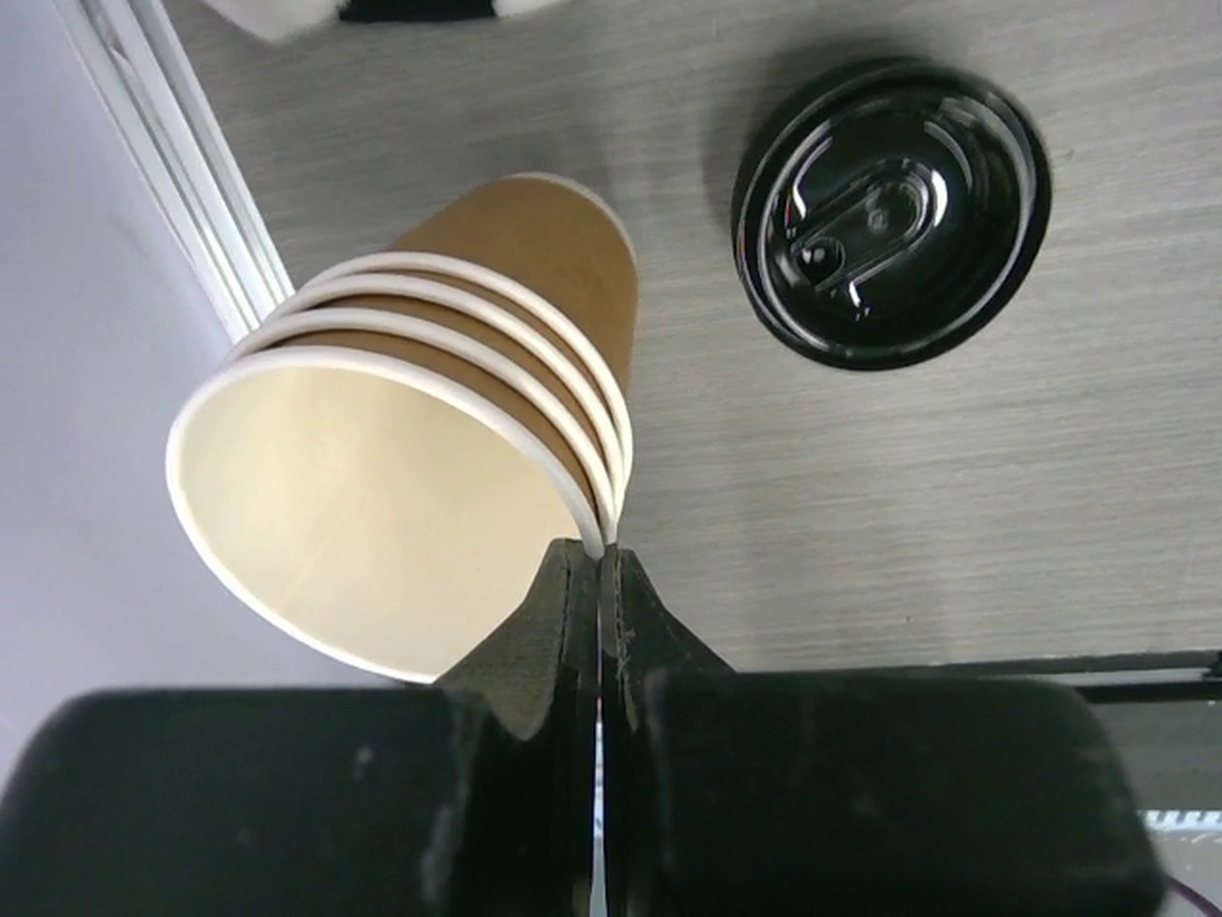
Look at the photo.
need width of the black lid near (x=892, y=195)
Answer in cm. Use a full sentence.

Width-wise, the black lid near (x=892, y=195) comes in at 9.3 centimetres.

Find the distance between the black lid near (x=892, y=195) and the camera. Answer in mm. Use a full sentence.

From the viewpoint of this photo, the black lid near (x=892, y=195) is 230 millimetres away.

